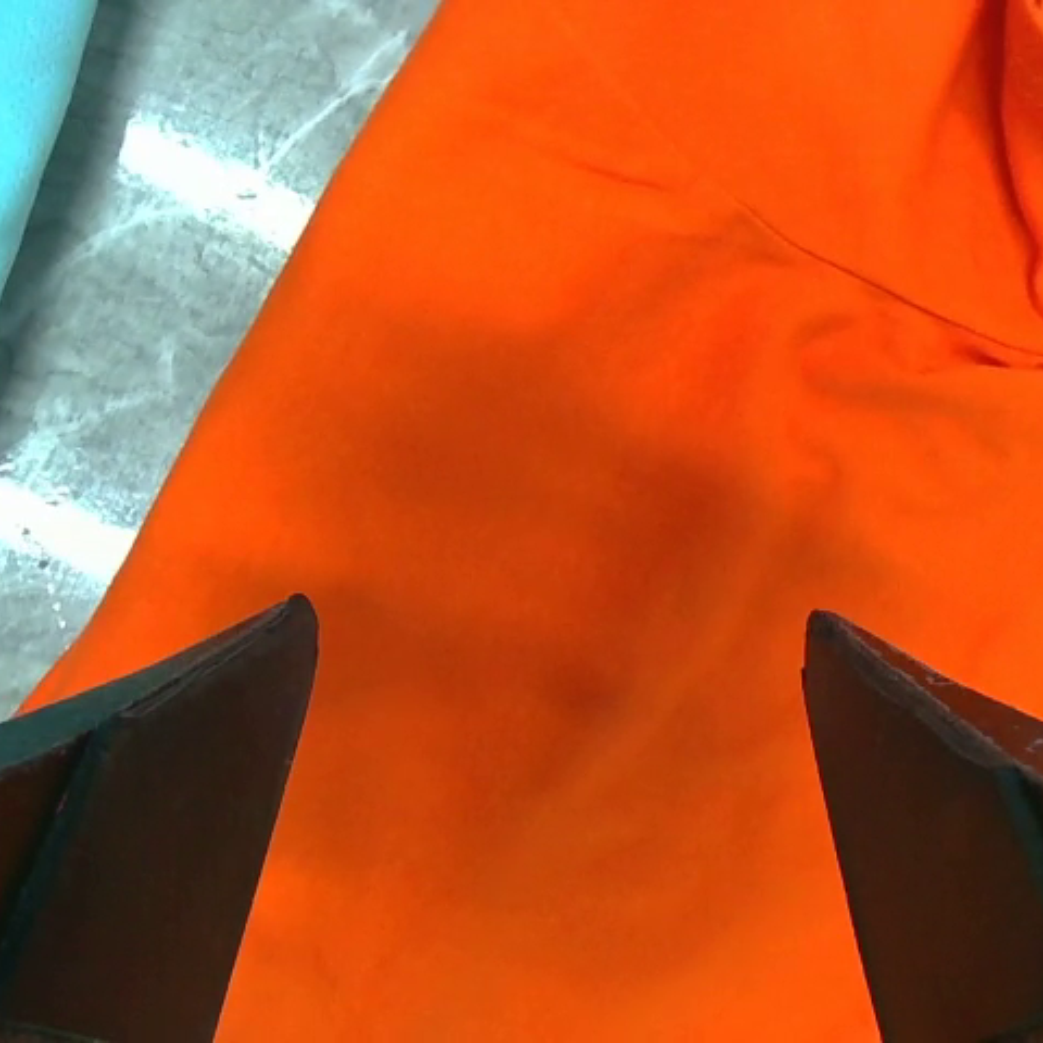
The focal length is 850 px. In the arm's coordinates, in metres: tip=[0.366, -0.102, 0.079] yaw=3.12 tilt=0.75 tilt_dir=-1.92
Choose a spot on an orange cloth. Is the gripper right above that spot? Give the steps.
Orange cloth: pixel (659, 346)
Going straight down, the gripper lands at: (494, 557)
Error right in the image ≈ 0.040 m
Error up in the image ≈ 0.051 m
Image right, in the arm's axes = (cos(yaw), sin(yaw)) = (cos(3.12), sin(3.12)) = (-1.000, 0.022)
Image up, in the arm's axes = (-sin(yaw), cos(yaw)) = (-0.022, -1.000)
Move = error right · image right + error up · image up = 0.040 · (-1.000, 0.022) + 0.051 · (-0.022, -1.000) = (-0.041, -0.050) m
Target = tip + move = (0.366, -0.102) + (-0.041, -0.050) = (0.325, -0.152) m
Distance to move = √((-0.041)² + (-0.050)²) = 0.065 m
Lined up (within 0.02 m)? 0.065 ≥ 0.02, so no
